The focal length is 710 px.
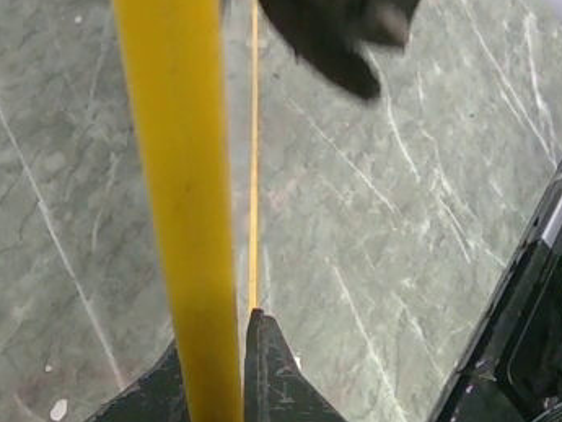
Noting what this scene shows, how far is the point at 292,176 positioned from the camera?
13.94 inches

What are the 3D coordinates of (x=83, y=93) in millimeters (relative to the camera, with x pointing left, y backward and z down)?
(85, -303, -50)

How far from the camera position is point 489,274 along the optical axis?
16.33 inches

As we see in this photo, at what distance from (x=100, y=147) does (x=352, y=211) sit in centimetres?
13.7

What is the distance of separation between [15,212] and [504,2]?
42.4 cm

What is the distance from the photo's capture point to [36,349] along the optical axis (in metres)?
0.250

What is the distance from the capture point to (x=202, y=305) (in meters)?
0.074

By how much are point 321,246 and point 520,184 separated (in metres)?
0.186

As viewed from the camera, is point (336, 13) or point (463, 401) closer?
point (336, 13)

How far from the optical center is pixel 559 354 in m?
0.405

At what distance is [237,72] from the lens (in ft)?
1.181

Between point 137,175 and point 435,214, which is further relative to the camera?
point 435,214

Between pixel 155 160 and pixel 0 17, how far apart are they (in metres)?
0.266

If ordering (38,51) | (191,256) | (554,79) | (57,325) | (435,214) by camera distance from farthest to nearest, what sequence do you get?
(554,79) → (435,214) → (38,51) → (57,325) → (191,256)

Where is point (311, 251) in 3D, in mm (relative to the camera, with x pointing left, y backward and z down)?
(-15, -343, 20)

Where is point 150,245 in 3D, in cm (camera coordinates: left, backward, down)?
(5.5, -29.3, 1.5)

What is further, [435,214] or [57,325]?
[435,214]

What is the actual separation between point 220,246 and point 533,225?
42.7 centimetres

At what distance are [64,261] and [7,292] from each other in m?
0.025

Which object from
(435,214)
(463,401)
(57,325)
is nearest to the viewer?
(57,325)

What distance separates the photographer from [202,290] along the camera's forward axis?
7.3cm

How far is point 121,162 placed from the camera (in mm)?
301

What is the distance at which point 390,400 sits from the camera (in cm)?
33.5
